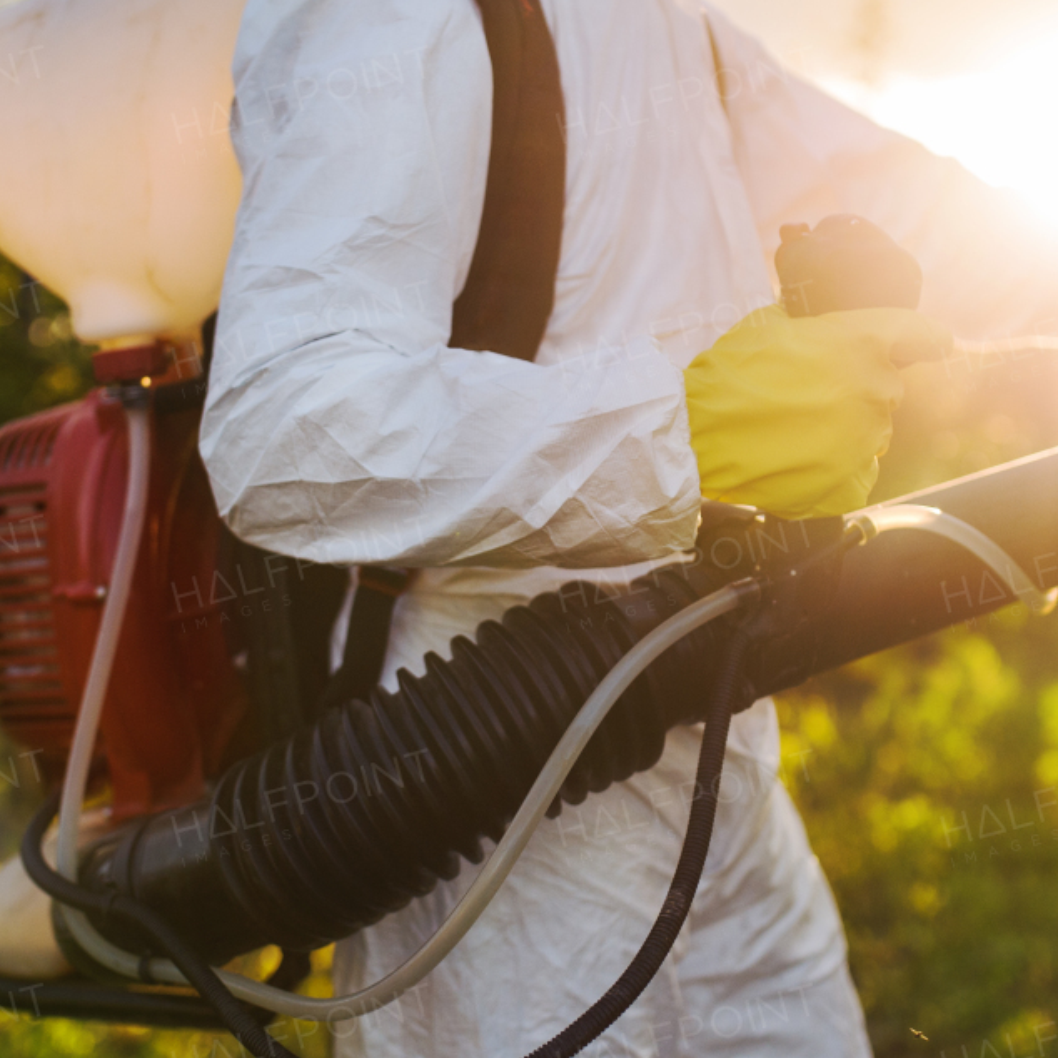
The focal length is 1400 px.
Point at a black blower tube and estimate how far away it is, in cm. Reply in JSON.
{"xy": [841, 608], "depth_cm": 99.2}
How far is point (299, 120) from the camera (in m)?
0.902
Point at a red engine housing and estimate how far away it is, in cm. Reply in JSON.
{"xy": [65, 591], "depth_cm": 111.0}
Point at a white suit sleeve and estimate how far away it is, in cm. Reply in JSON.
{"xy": [384, 299], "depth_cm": 87.2}
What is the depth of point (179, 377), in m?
1.190
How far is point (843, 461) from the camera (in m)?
0.848
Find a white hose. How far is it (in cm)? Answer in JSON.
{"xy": [479, 881], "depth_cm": 90.0}
